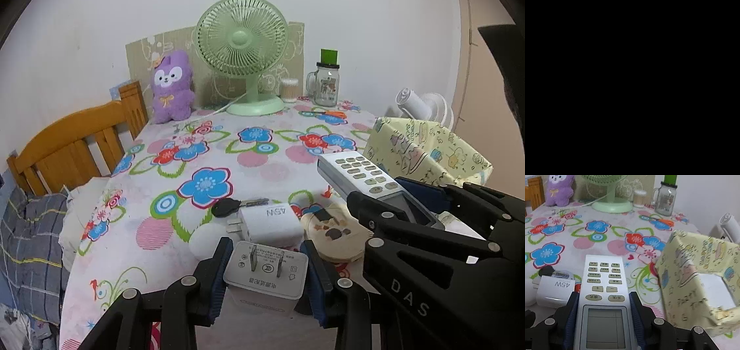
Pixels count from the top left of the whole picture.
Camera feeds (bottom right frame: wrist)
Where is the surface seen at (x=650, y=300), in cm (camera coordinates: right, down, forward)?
(3.2, 6.4, 22.7)

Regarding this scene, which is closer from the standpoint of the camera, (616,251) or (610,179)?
(616,251)

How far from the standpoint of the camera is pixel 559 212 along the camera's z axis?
448 millimetres

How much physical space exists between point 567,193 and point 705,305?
60.2 centimetres

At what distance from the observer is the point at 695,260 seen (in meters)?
0.252

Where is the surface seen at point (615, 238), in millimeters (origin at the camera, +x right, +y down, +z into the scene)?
(-45, -64, 355)

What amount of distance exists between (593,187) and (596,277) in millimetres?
598

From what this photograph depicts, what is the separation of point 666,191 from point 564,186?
16.64 inches

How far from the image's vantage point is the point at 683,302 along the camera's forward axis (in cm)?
15.5

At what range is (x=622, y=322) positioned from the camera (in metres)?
0.096

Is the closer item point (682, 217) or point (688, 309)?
point (688, 309)

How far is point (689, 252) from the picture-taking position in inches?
9.45

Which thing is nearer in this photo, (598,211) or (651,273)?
(651,273)

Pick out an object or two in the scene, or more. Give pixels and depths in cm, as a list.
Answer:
- yellow box (716,264): 26.4 cm
- remote (604,308): 10.2 cm

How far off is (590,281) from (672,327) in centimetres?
8.2

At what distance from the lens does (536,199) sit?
50.8 cm

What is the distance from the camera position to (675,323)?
16.4 centimetres

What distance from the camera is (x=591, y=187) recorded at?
0.566 meters
